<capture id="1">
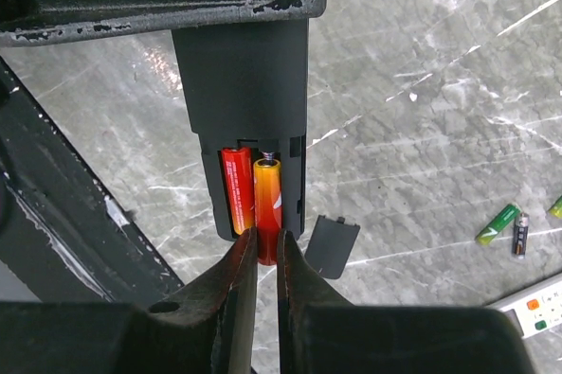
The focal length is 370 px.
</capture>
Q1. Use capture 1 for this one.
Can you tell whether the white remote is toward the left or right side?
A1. right

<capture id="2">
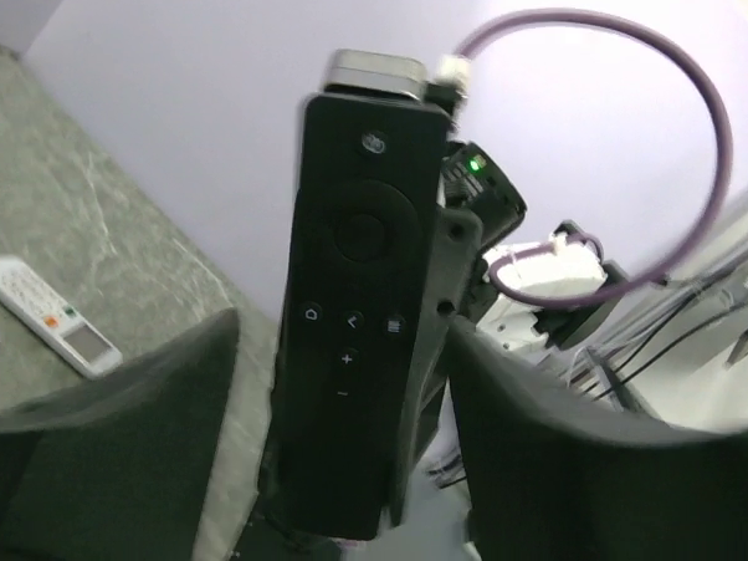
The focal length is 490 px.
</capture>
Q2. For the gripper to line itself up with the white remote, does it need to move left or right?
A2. left

